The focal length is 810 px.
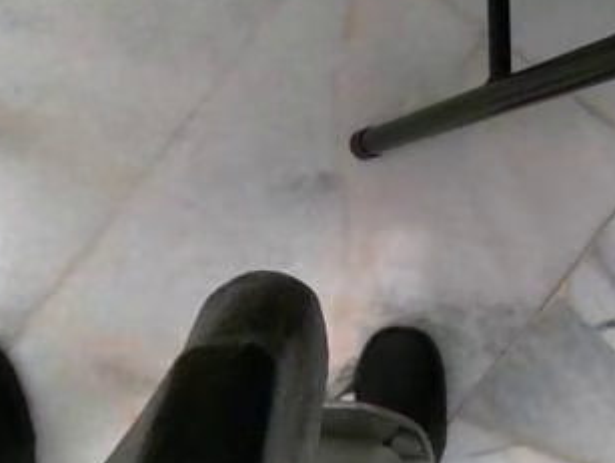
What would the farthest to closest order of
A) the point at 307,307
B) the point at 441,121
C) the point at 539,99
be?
the point at 441,121 → the point at 539,99 → the point at 307,307

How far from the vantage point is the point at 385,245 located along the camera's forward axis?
0.640 meters

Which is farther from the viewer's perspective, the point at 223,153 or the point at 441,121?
the point at 223,153

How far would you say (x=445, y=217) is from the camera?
0.633 meters

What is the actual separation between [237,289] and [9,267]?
0.632 meters

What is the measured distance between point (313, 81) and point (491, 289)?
21.8 centimetres

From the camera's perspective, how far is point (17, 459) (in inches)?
26.07

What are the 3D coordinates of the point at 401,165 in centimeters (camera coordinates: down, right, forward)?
(-5.3, 7.6, 63.9)

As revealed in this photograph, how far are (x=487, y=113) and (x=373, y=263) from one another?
0.213 m

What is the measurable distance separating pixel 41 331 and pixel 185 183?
0.558ft

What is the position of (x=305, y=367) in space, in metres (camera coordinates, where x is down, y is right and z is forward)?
(0.015, 0.000, 0.086)

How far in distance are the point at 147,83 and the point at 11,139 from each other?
12.2 cm

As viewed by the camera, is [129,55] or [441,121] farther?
[129,55]

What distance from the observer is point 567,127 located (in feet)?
2.032

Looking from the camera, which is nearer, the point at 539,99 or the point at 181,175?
the point at 539,99

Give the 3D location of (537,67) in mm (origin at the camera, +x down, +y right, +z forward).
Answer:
(-88, 123, 419)

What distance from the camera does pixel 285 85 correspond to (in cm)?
65.1

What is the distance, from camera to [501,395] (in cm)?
62.2

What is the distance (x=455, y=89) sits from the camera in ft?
2.057

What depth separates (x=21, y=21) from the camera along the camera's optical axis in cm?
69.0

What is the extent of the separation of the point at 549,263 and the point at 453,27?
0.660 ft

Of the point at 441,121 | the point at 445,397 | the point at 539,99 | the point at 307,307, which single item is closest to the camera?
the point at 307,307

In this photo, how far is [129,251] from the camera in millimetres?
671
